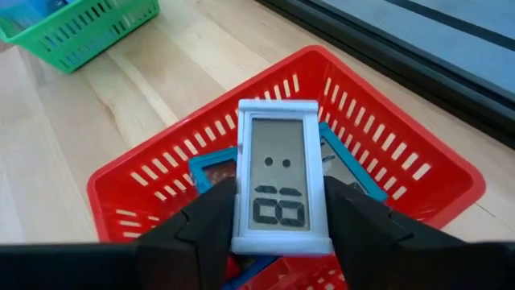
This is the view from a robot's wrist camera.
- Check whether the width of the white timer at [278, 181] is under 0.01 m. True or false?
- false
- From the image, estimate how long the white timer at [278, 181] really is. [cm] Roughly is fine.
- 6 cm
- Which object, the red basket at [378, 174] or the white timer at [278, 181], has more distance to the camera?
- the red basket
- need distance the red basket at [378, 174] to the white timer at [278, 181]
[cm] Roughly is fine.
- 8 cm
